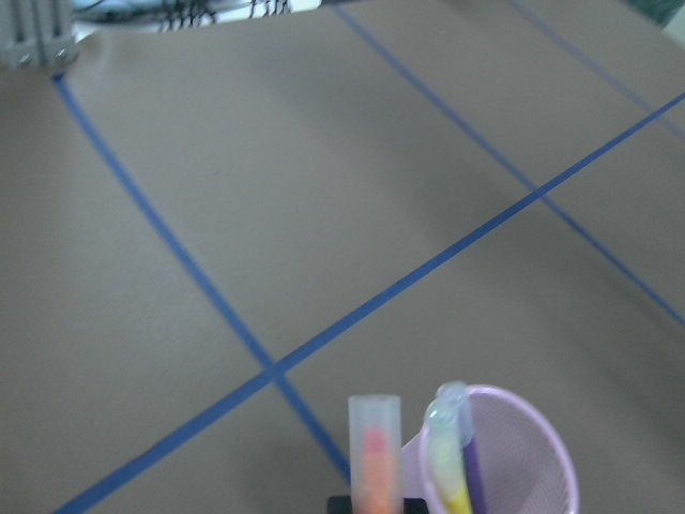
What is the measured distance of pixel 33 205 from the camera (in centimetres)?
44.8

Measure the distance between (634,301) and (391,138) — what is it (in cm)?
32.4

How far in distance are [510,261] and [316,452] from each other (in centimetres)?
28.7

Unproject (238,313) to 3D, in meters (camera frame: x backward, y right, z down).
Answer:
(-0.424, -0.089, 0.046)

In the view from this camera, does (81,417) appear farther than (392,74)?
No

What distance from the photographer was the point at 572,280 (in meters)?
0.531

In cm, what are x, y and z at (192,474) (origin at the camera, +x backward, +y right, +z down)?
(-32.9, -10.0, 14.3)

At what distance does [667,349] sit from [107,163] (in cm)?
59.6

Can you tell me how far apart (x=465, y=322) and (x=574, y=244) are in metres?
0.192

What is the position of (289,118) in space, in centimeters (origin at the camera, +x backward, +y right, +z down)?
(-56.7, -6.1, -16.1)

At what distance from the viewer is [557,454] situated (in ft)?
0.939

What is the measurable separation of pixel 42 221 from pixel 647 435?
1.877 feet

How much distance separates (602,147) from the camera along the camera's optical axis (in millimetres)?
674

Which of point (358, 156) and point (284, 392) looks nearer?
point (284, 392)

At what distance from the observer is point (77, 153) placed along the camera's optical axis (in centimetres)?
49.3

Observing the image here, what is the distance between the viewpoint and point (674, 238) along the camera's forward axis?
1.992 ft

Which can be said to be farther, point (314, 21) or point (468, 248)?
point (314, 21)

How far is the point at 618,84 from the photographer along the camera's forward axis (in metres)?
0.802

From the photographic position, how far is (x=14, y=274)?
1.298ft

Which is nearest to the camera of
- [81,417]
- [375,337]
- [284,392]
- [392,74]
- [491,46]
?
[81,417]

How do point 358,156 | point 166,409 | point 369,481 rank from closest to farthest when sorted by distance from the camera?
point 369,481, point 166,409, point 358,156

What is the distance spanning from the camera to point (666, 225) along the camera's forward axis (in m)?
0.616

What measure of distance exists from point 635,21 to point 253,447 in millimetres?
1060
